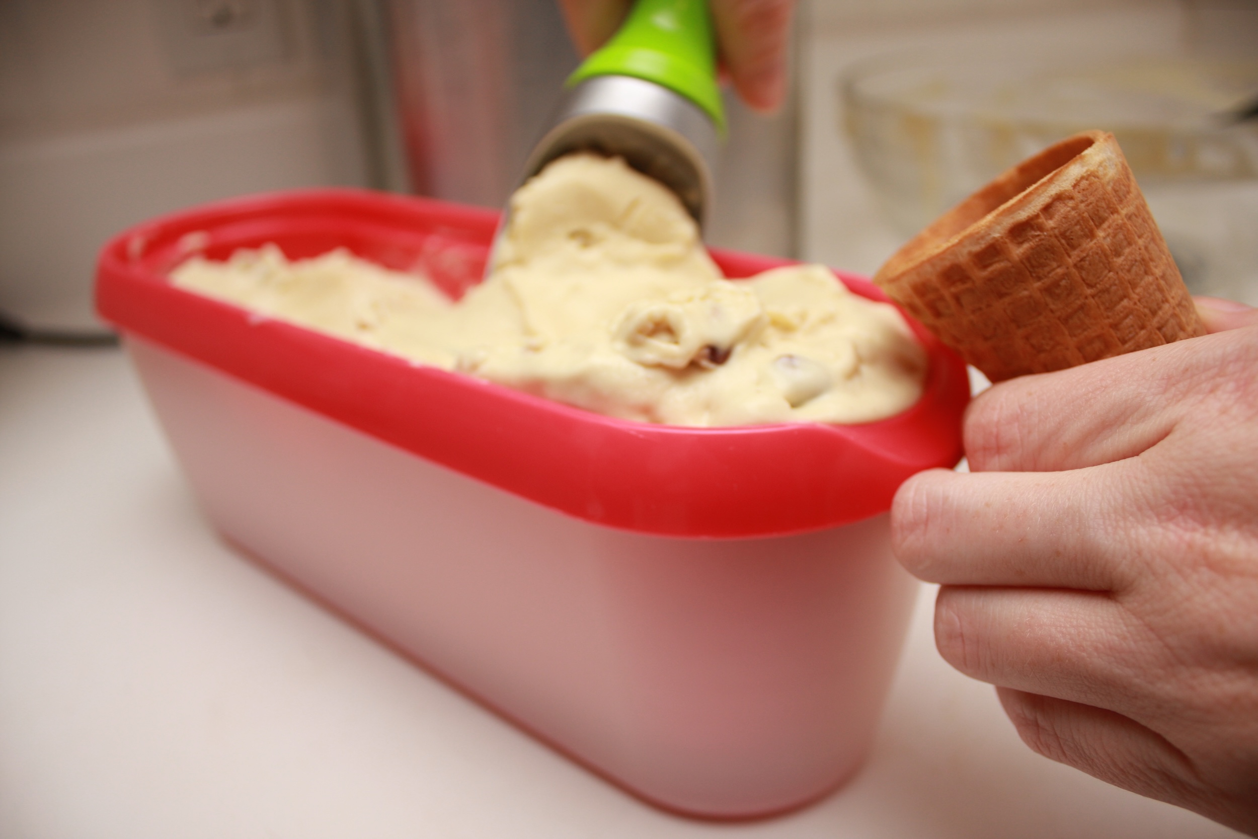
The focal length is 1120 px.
Input: Is it the spot at pixel 756,340 or the waffle cone that's farther from the camera?
Output: spot at pixel 756,340
Input: Is it the frosted plastic tub or the spot at pixel 1152,589 that's farther from the camera?
Output: frosted plastic tub
Input: Estimate how far the waffle cone seen at 1045,267 lies from the red silicone lid seen at 506,416 in the physical scene. Use mm. Roughly is fine. Digits only.
Output: 122
Input: Need depth of the red silicone lid from the camera. Use mm. Roughly is fine. Digits only.
Output: 257
Input: Estimate the true distance between the frosted plastic tub seen at 544,517 and the spot at pixel 756,340. Use mm. Roughly is fine. Digits only.
Output: 70
Input: Report the depth value at the spot at pixel 938,491. Use mm. Roughly is fine. Digits only.
Output: 233
Input: Length of the straight line joining the spot at pixel 1097,233 and the spot at pixel 938,491 in mm? Roughly is fine. Digits only.
Output: 64
